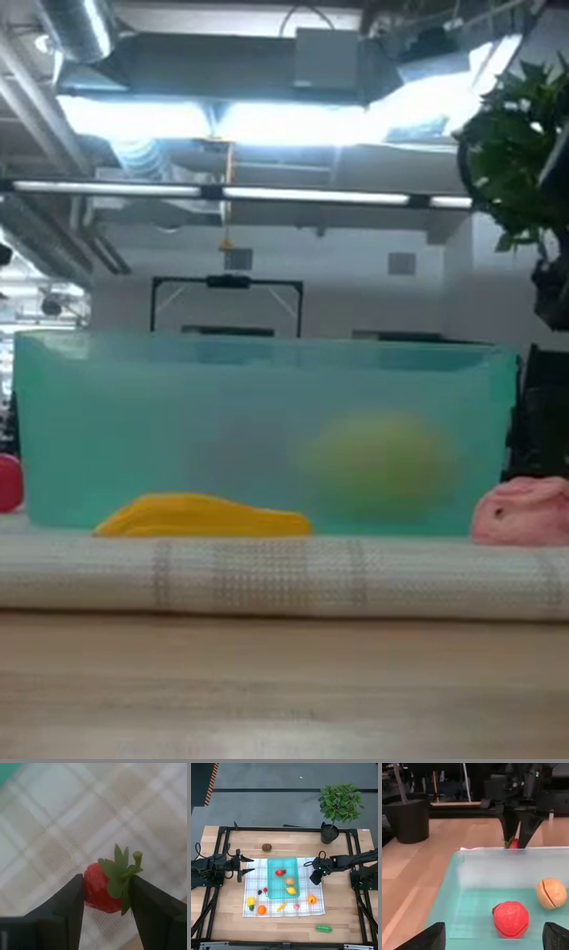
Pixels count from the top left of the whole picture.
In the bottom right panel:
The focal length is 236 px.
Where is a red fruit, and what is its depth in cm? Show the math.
Location: (510, 917)
Endpoints: (493, 919), (528, 919)
Apparent span = 528 - 493 = 35 px
True span ~ 4.1 cm
Distance = focal length * true span / apparent span = 236 * 4.1 / 35 = 27.6 cm
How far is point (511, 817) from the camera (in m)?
0.445
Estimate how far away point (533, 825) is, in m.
0.440
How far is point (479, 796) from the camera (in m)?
1.010
